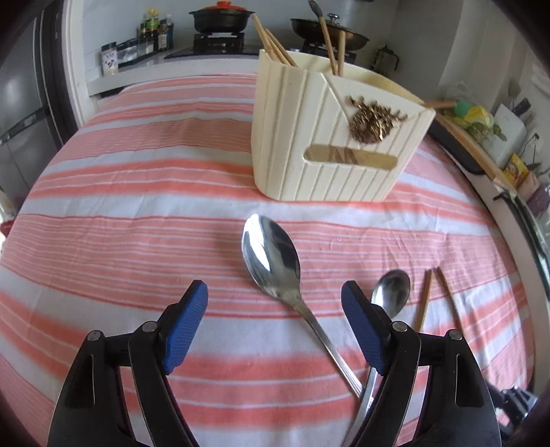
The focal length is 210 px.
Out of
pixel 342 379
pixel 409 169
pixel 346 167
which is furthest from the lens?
pixel 409 169

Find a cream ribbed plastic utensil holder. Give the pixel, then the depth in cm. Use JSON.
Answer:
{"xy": [329, 144], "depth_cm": 15.5}

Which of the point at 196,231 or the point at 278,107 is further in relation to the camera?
the point at 196,231

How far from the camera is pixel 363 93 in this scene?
0.118 m

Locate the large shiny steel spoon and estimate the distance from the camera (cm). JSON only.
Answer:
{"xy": [271, 261], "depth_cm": 14.8}

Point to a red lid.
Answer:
[224,6]

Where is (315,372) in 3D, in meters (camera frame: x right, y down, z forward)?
(0.028, 0.097, 0.117)

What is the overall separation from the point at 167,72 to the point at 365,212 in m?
0.599

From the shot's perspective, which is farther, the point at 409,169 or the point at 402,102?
the point at 409,169

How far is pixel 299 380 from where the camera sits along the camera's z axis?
11.3 cm

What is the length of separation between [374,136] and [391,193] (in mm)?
119

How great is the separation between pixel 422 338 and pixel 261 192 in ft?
0.588

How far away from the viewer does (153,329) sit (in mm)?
67

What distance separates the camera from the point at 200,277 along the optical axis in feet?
0.482

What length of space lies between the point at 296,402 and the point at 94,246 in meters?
0.206

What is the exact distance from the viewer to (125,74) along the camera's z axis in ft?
1.237

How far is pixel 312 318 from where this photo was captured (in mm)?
140

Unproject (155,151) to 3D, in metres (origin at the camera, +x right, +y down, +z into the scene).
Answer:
(-0.147, -0.095, 0.224)

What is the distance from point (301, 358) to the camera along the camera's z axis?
122mm

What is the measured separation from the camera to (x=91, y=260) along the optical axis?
13.4 cm

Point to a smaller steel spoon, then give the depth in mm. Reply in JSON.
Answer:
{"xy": [392, 292], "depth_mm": 143}
